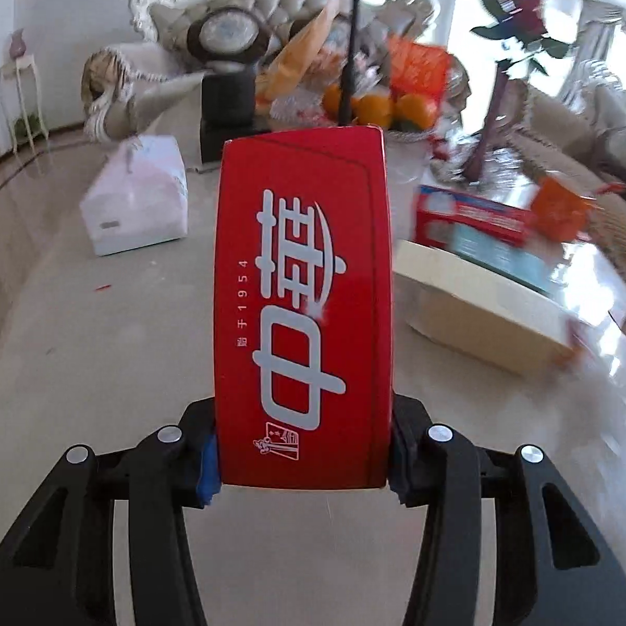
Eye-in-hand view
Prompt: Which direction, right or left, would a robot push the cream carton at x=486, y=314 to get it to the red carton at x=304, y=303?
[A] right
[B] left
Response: [B]

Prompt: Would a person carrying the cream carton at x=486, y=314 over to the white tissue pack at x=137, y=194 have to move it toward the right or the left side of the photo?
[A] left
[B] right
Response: [A]

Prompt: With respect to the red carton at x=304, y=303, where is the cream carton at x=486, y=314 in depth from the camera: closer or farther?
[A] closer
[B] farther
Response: [B]

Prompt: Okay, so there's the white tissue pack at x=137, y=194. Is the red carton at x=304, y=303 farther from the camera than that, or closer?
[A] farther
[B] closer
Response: [B]

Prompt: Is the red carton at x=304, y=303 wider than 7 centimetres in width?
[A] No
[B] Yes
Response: [A]

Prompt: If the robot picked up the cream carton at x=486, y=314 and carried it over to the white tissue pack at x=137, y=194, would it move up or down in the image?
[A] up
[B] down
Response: [A]

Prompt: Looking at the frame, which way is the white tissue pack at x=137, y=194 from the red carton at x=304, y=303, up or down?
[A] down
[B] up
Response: [B]

